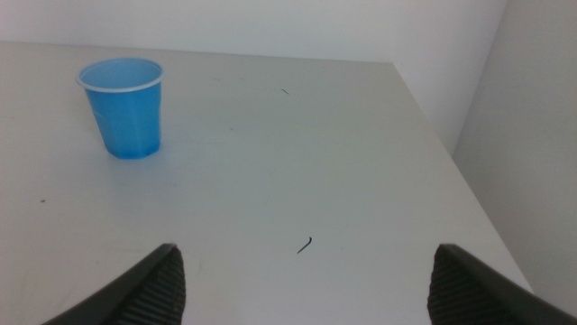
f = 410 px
> Q: lateral offset of the cup from the end effector's fingertips.
160 millimeters to the left
> Going 200 millimeters along the direction the fingers point: short of the cup still? Yes or no?
yes
